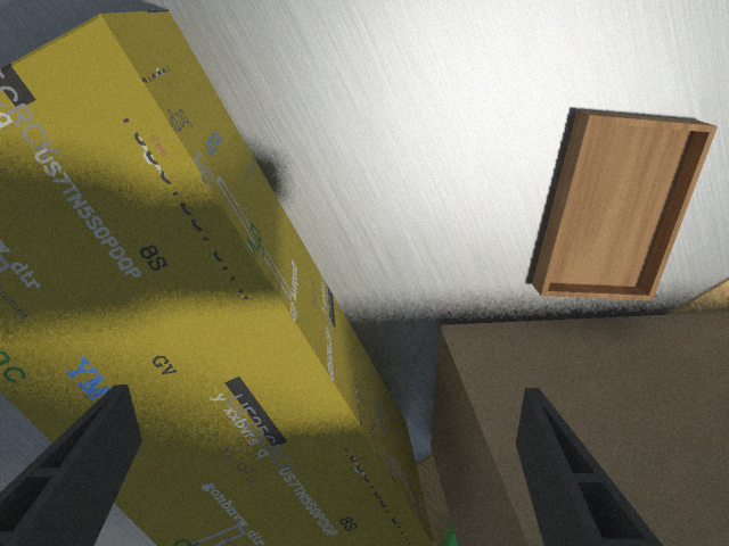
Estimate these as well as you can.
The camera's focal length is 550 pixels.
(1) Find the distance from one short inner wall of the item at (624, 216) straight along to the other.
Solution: 3.1 inches
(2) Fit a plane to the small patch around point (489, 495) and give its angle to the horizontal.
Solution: 90°
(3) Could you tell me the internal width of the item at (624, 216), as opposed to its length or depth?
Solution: 2.0 inches
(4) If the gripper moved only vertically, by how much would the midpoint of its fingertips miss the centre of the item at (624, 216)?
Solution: 5.3 inches
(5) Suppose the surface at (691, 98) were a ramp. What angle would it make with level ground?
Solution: 0°
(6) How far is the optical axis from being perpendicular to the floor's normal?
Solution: 63°
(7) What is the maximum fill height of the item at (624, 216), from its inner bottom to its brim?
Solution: 0.3 inches
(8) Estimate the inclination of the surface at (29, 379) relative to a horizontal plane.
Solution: 0°
